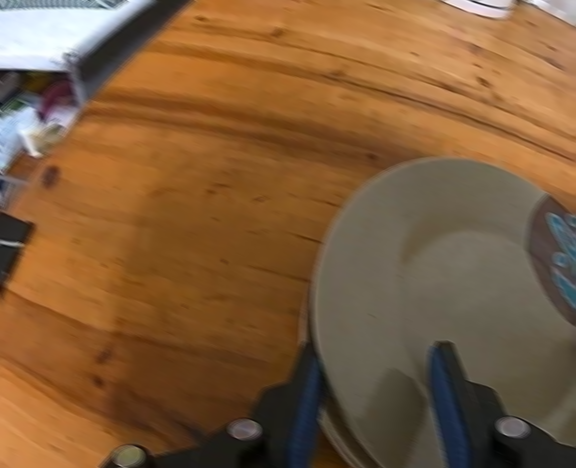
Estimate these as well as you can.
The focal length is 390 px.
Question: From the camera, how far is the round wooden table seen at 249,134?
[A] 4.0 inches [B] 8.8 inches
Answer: [B] 8.8 inches

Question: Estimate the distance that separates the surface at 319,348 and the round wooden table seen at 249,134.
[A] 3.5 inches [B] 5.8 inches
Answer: [B] 5.8 inches

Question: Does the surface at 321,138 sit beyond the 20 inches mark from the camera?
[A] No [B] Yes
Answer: [A] No

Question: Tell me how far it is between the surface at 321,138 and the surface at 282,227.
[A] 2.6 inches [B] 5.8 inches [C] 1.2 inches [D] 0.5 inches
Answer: [A] 2.6 inches

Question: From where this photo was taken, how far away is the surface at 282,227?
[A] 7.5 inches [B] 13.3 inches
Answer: [A] 7.5 inches

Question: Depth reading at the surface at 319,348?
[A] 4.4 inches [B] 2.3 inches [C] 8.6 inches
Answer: [A] 4.4 inches

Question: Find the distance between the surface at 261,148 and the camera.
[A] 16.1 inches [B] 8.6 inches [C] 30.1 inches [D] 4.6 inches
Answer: [B] 8.6 inches

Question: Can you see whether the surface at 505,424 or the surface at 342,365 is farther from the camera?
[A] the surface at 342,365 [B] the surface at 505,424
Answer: [A] the surface at 342,365

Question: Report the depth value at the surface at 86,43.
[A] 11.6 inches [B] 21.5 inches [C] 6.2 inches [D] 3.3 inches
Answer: [A] 11.6 inches

